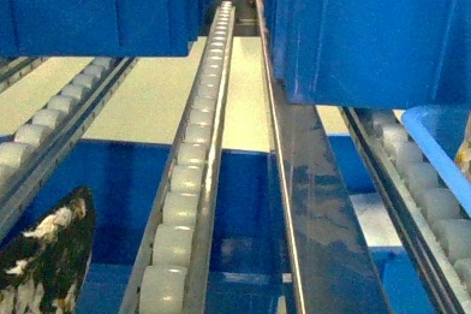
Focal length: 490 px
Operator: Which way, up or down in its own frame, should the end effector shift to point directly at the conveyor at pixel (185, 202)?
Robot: Down.
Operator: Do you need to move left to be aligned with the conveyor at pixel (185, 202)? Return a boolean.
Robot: True
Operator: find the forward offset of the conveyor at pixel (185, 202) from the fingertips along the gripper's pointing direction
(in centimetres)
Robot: Around 16.7 centimetres.
